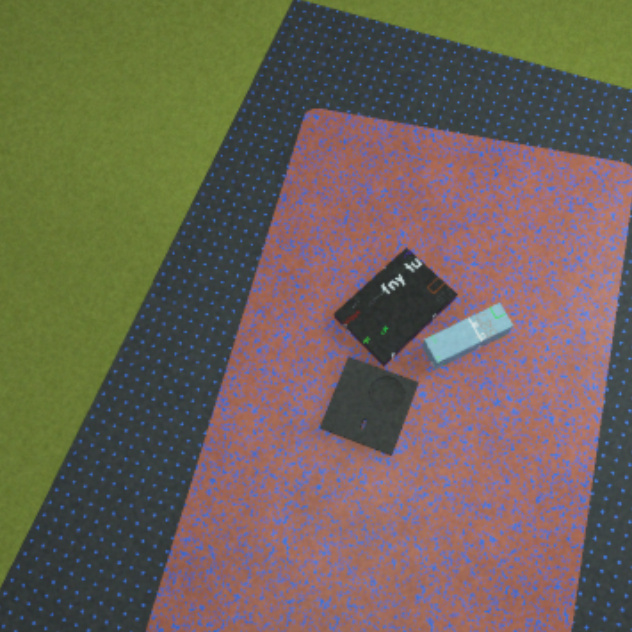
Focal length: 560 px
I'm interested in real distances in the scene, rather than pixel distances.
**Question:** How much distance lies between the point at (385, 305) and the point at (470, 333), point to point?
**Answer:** 10.4cm

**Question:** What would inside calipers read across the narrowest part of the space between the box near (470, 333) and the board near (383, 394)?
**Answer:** 2.5cm

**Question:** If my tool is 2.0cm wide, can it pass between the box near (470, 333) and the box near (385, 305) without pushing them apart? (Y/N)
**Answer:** N

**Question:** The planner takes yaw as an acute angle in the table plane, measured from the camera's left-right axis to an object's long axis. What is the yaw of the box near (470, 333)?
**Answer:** 25 degrees

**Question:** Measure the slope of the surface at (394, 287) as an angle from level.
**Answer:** 0 degrees

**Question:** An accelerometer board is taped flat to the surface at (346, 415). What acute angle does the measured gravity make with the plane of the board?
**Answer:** 90 degrees

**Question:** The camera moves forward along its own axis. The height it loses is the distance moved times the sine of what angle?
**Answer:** 69 degrees

